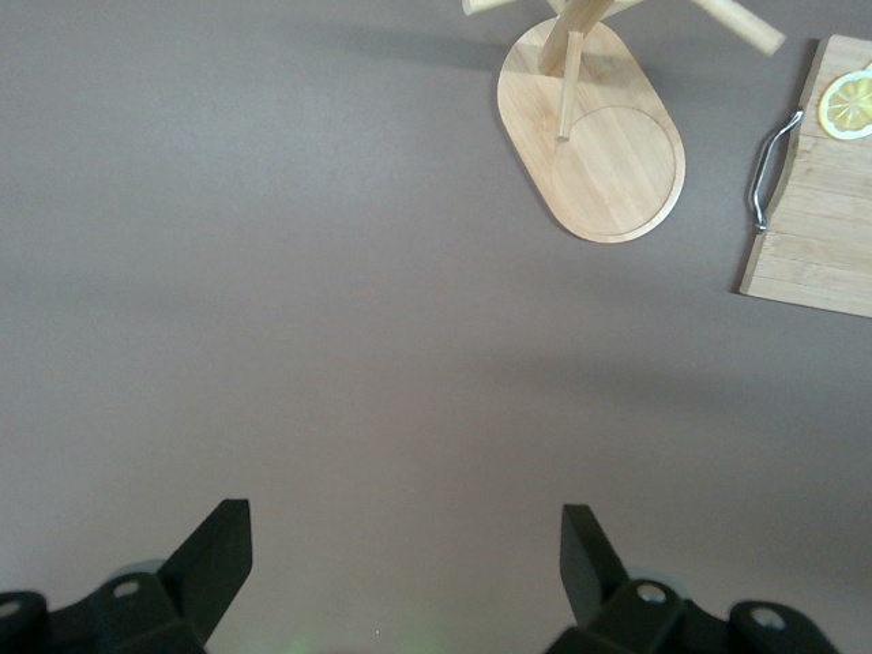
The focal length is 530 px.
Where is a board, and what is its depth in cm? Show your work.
Position in the image: (609, 183)
Edge pixels: (526, 169), (654, 90)
Size in the image = √((654 - 526)² + (169 - 90)²) = 150 px
Physical size ≈ 13.7 cm
Distance from the camera = focal length · physical size / size in the image = 530 · 13.7 / 150 = 48.4 cm
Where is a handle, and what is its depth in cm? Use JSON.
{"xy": [760, 224], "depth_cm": 51.6}
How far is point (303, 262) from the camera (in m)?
0.552
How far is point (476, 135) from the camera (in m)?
0.516
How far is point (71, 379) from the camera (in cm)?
59.5
